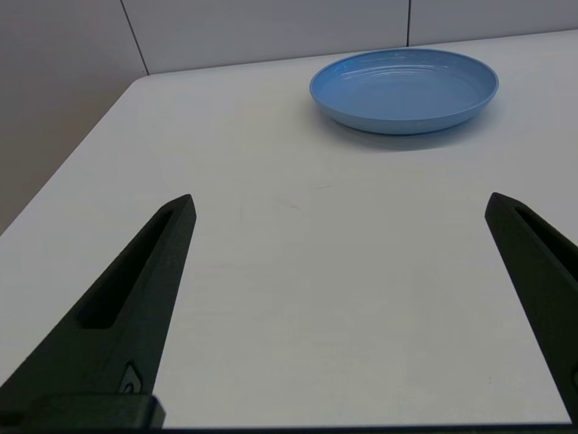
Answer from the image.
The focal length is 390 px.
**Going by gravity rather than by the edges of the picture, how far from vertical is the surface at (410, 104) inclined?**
89 degrees.

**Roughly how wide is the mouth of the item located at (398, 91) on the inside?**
7.4 inches.

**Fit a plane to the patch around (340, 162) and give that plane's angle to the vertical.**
90 degrees.

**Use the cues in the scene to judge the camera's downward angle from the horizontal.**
39 degrees.

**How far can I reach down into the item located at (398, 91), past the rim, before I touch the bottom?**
0.8 inches.

